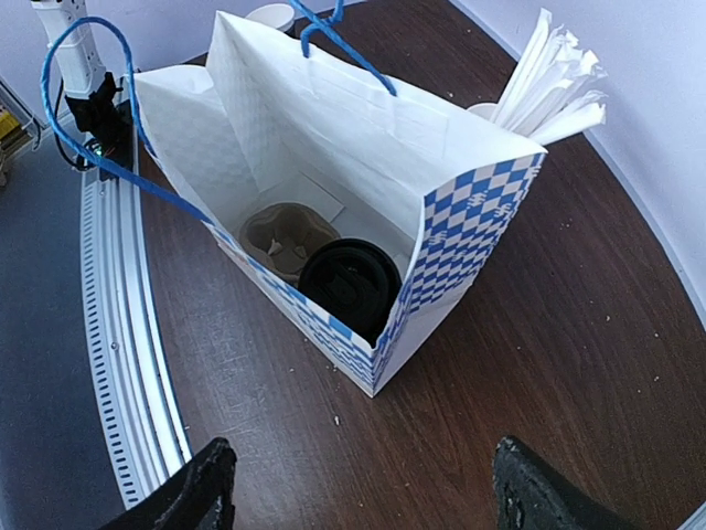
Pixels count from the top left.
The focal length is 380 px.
[request] The spot at (167,258) is how far from the camera? Use cm. Answer in a sentence.
[reply] Its depth is about 47.5 centimetres.
[request] Need to know if the spot at (389,466) is further from the camera than the spot at (161,182).
[reply] No.
[request] The spot at (642,21) is how far from the camera? Use cm. Answer in a sentence.
[reply] Its depth is about 33.1 centimetres.
[request] How far does the camera sit from the spot at (522,170)? Use cm. Answer in a sentence.
[reply] Its depth is about 18.5 centimetres.
